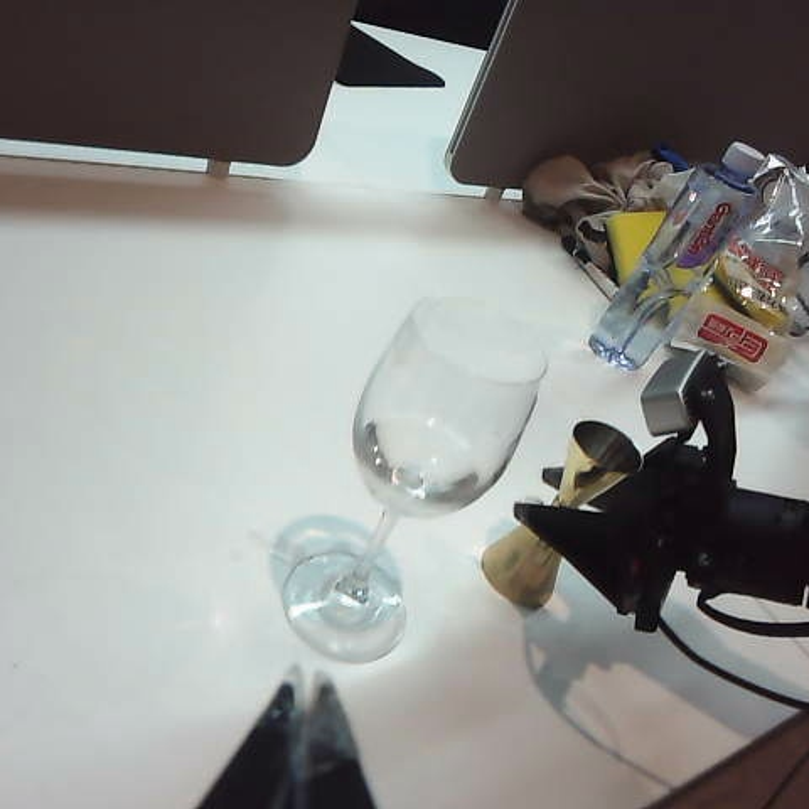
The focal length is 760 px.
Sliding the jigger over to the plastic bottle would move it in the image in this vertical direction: up.
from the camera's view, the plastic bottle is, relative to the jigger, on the right.
